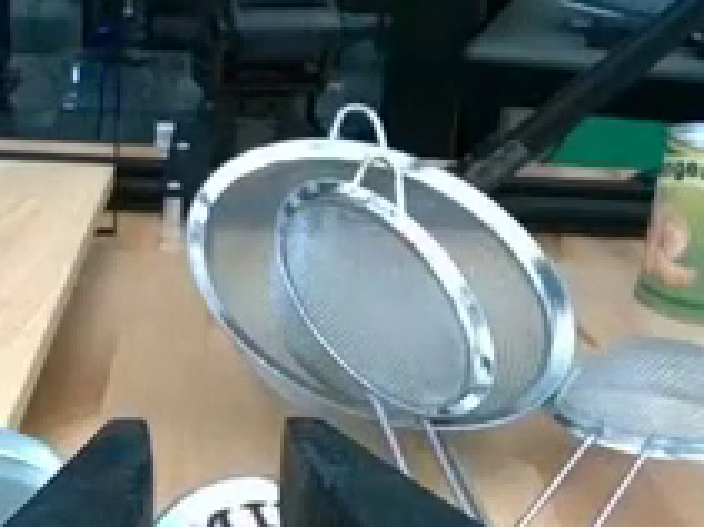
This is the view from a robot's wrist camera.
Q1. At what distance from the camera does the spot at pixel 388,225 appear? No need to be exact. Write numbers in words.
A1. Twenty inches

Q2. Taking the table located at 1,378 as the reference, how far behind it is the spot at pixel 412,191 in depth? No need to be exact. Write numbers in words.
A2. Six inches

Q3. Depth of the spot at pixel 505,408 from the viewer? No need to be exact. Write numbers in words.
A3. Nineteen inches

